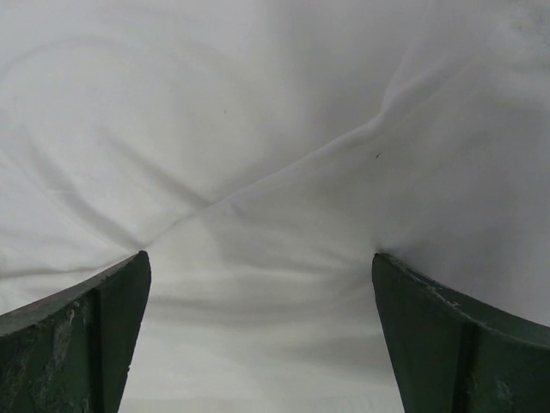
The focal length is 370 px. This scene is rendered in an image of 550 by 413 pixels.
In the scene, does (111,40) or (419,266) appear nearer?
(419,266)

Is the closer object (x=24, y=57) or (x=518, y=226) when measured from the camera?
(x=518, y=226)

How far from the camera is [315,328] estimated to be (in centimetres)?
17.4

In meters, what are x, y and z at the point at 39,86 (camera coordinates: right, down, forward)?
(-0.151, -0.077, 0.234)

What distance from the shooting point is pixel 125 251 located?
0.799 feet

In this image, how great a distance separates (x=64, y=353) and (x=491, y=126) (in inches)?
5.51

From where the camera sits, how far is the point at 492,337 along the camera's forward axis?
2.80 inches

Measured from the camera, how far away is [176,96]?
182 millimetres

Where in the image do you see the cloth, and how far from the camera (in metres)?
(259, 275), 0.182 metres

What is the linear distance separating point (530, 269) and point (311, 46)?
11.3 centimetres

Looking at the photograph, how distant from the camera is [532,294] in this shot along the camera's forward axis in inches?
5.04

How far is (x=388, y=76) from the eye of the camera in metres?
0.135

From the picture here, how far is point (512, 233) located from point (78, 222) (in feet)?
0.856

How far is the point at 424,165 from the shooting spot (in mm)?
135

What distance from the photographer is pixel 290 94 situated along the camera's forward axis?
154mm

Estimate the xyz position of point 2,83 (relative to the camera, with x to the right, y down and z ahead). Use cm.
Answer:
(-18.9, -8.5, 25.2)

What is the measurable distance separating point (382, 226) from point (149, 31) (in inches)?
5.69

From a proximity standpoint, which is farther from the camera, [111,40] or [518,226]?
[111,40]
